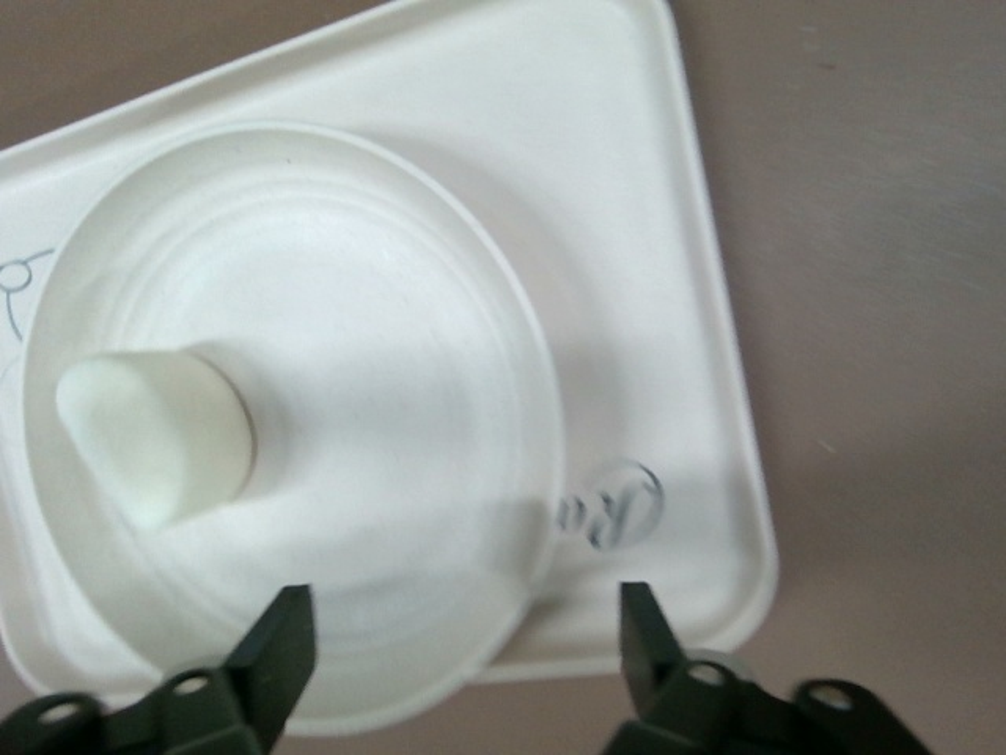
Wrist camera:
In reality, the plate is 8.2 inches wide.
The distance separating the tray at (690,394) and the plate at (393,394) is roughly 3.9 inches.
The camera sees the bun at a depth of 7.9 inches.
